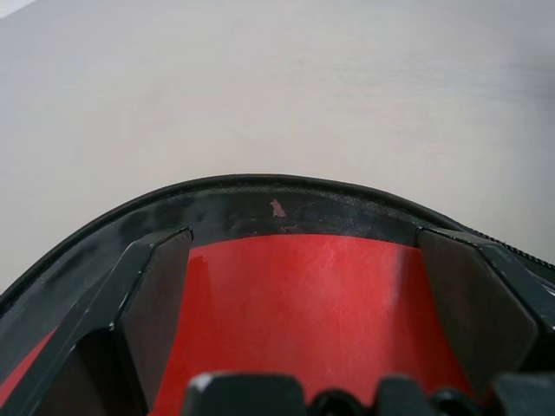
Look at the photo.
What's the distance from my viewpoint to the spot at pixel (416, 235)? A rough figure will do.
Roughly 111 mm from the viewpoint.
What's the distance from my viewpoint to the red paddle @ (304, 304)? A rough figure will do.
Roughly 100 mm from the viewpoint.
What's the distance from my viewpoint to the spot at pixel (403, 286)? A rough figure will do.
Roughly 101 mm from the viewpoint.
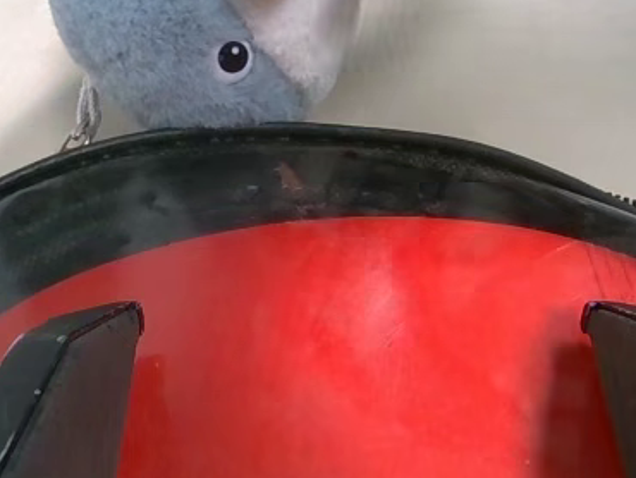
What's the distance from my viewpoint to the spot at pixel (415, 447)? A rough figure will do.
Roughly 101 mm from the viewpoint.
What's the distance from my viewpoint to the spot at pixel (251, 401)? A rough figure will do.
Roughly 106 mm from the viewpoint.
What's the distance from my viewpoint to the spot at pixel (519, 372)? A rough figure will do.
Roughly 106 mm from the viewpoint.
